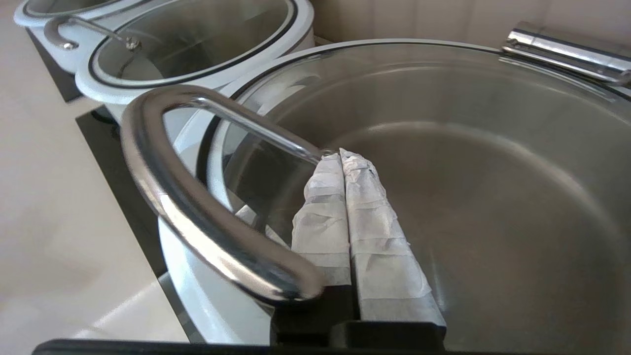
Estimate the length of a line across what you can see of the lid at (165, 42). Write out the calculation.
Actual size ≈ 29.8 cm
Edges: (91, 57), (293, 19)
Size in the image = √((293 − 91)² + (57 − 19)²) = 206 px
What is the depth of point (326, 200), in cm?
9.6
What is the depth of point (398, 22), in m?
0.442
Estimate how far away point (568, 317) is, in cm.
20.6
